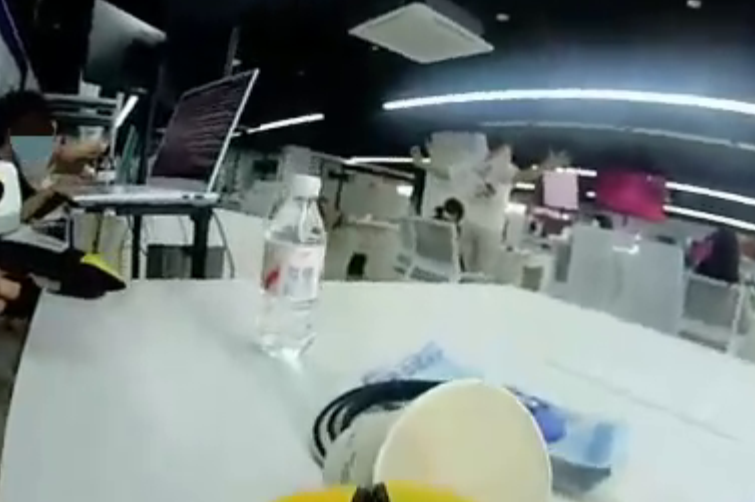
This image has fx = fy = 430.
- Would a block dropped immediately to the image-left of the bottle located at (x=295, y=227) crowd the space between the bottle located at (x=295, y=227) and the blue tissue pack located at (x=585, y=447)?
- No.
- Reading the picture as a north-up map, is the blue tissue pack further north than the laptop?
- No.
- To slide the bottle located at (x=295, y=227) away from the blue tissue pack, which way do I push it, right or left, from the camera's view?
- Left.
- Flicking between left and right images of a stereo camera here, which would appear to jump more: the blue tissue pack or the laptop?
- The blue tissue pack.
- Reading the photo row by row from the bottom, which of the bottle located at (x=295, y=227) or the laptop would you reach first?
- The bottle.
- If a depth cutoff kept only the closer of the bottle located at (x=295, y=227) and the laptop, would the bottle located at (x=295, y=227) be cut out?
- No.
